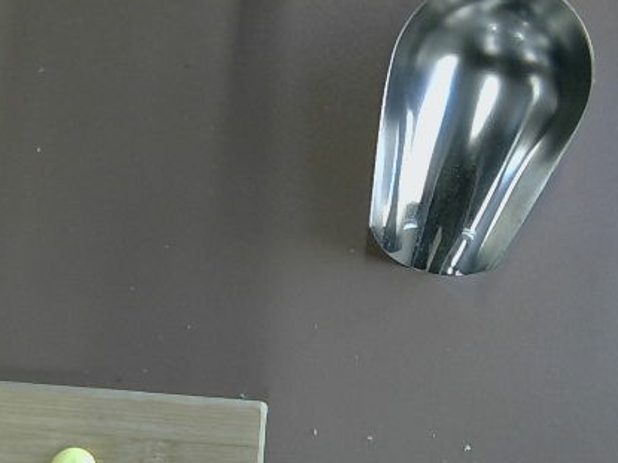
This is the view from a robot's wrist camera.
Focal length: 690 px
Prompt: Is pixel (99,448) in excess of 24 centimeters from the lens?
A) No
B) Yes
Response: B)

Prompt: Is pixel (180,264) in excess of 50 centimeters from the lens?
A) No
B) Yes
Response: A)

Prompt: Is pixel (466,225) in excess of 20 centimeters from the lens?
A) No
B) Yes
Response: B)

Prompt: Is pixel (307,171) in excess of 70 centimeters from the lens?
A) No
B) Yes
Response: A)

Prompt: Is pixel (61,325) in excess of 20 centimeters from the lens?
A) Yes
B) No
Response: A)

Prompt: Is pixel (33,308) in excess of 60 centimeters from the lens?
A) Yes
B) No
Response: B)

